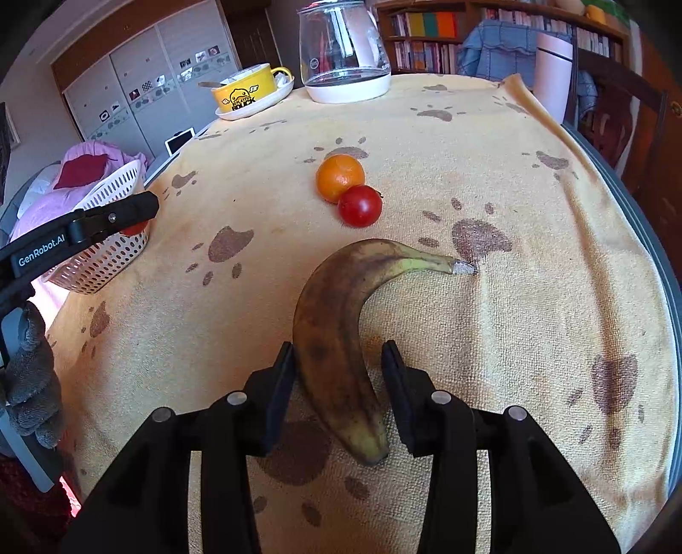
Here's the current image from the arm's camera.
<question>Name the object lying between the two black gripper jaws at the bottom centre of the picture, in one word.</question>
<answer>Banana</answer>
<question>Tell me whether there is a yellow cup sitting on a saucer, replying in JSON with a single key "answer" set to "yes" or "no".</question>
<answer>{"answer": "yes"}</answer>
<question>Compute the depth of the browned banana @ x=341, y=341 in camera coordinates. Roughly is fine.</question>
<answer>11 centimetres</answer>
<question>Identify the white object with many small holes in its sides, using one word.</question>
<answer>Basket</answer>
